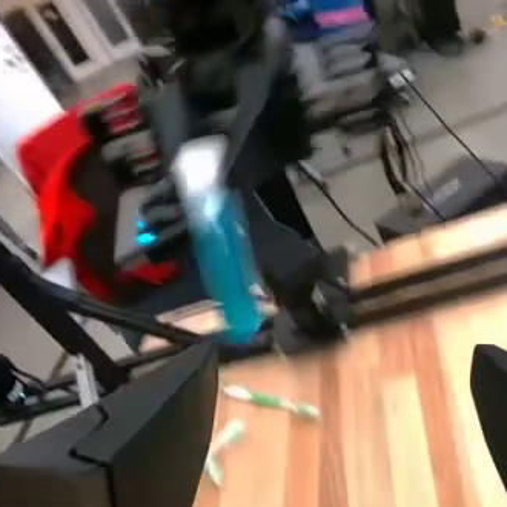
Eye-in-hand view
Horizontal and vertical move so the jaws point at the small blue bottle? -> 0.050 meters to the left, 0.003 meters up
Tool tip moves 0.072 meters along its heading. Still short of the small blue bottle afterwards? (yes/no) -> yes
